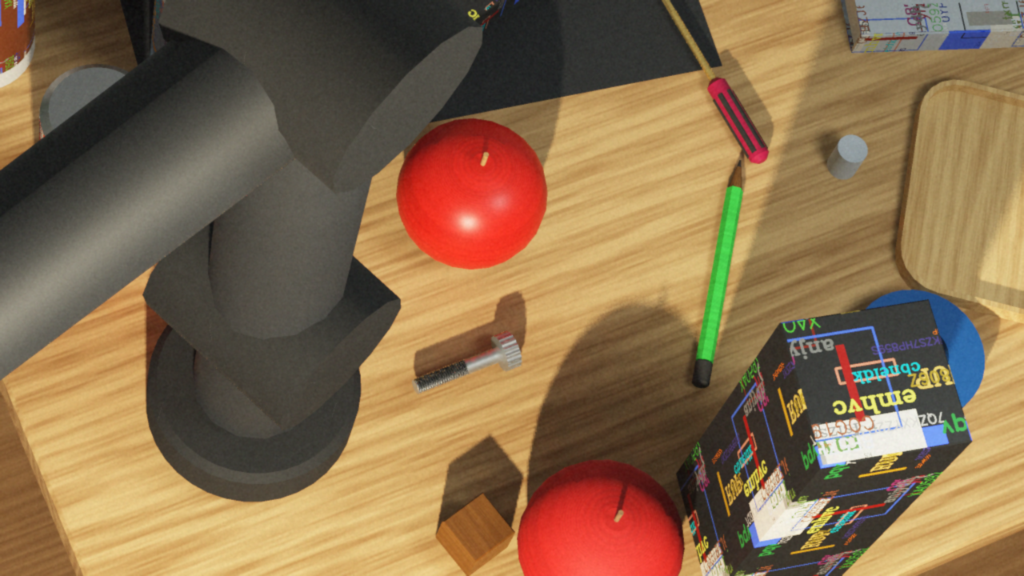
Q: Which is the closer of the two, the box seen at x=823, y=443 or the screwdriver seen at x=726, y=101?
[A] the screwdriver
[B] the box
A: B
Q: Which is further off, the pencil seen at x=718, y=282 or the surface at x=768, y=360?
[A] the pencil seen at x=718, y=282
[B] the surface at x=768, y=360
A: A
Q: Depth to the bolt seen at x=498, y=354, please.
[A] 2.2 ft
[B] 4.2 ft
[C] 1.1 ft
[D] 0.6 ft
A: B
